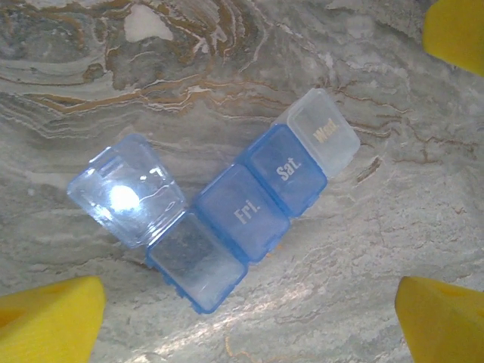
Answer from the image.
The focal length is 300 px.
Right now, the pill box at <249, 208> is 0.044 m from the gripper tips.
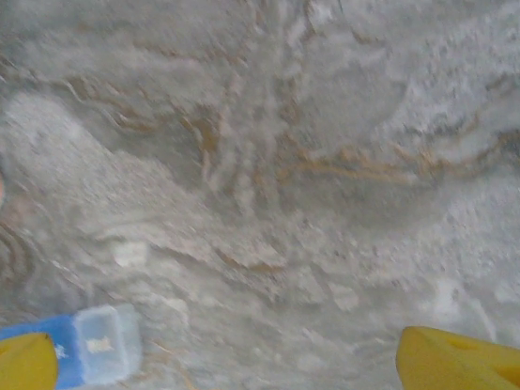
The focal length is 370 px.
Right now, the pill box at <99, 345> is 0.132 m from the gripper tips.
